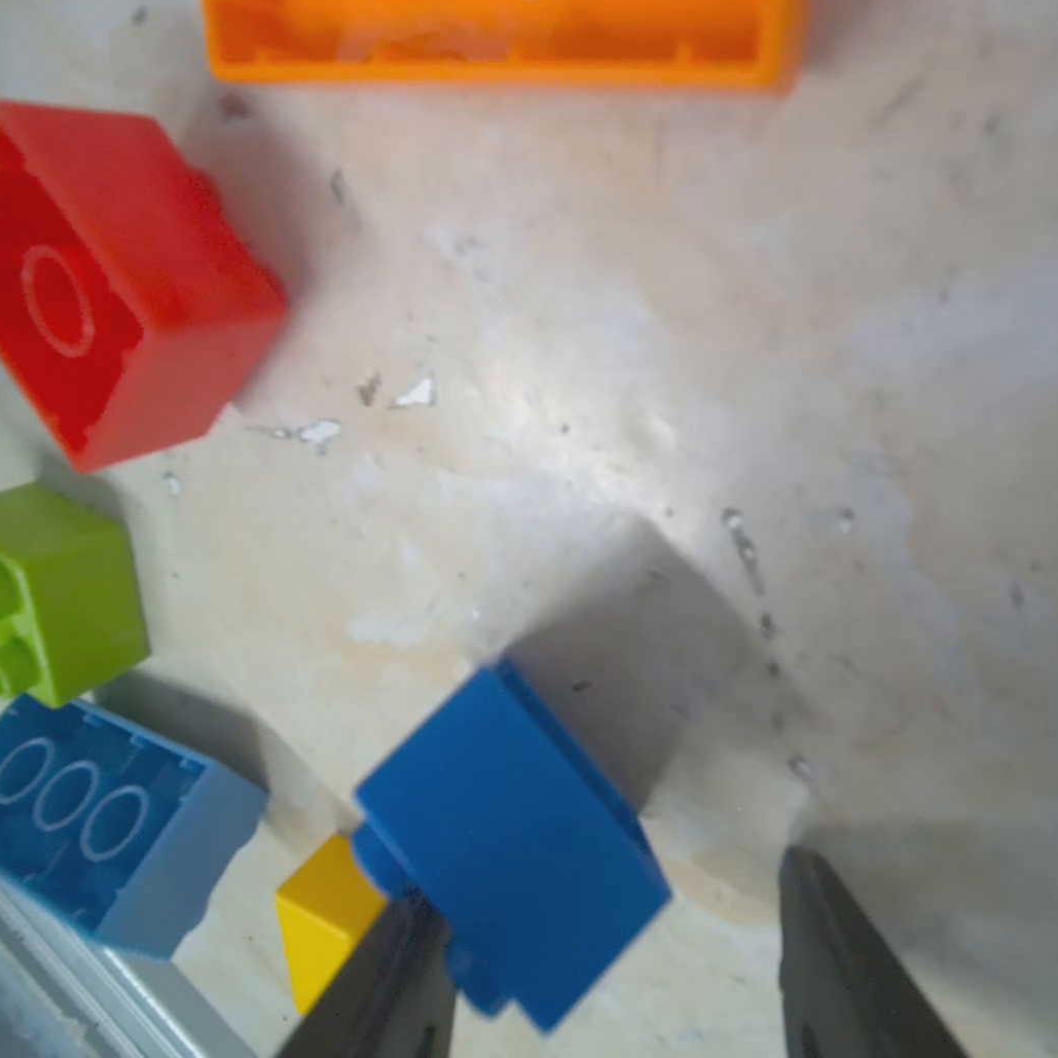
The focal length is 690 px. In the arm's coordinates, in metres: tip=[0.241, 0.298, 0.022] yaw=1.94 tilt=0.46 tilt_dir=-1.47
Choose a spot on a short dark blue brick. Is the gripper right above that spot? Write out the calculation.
Short dark blue brick: pixel (515, 838)
Going straight down, the gripper lands at: (628, 873)
Offset right in the image: about -0.009 m
Offset up in the image: about 0.013 m
Image right, in the arm's axes = (cos(yaw), sin(yaw)) = (cos(1.94), sin(1.94)) = (-0.361, 0.933)
Image up, in the arm's axes = (-sin(yaw), cos(yaw)) = (-0.933, -0.361)
Move = offset right * image right + offset up * image up = -0.009 * (-0.361, 0.933) + 0.013 * (-0.933, -0.361) = (-0.009, -0.013) m
Goal = tip + move = (0.241, 0.298) + (-0.009, -0.013) = (0.232, 0.285) m
Distance to move = sqrt((-0.009)^2 + (-0.013)^2) = 0.016 m
Lined up (within 0.02 m)? 0.016 < 0.02, so yes
